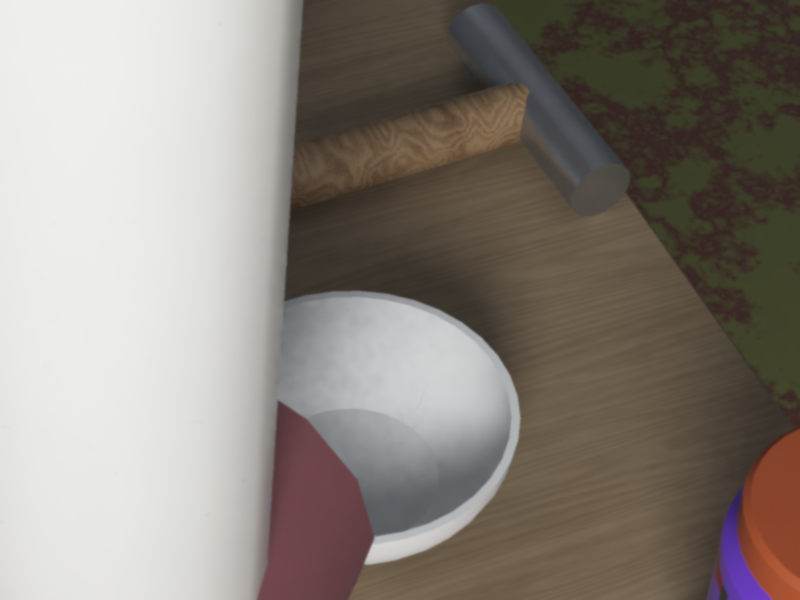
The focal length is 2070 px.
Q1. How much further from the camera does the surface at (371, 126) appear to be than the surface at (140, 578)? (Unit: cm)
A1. Around 37.7 cm, I think.

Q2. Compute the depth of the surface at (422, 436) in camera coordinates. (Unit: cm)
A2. 73.7 cm.

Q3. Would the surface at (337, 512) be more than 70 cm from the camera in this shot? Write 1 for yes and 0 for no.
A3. 0

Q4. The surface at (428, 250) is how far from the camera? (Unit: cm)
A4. Maybe 80.9 cm.

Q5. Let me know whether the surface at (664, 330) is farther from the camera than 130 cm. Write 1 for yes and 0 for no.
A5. 0

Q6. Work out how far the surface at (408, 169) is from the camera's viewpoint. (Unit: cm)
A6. 82.4 cm, roughly.

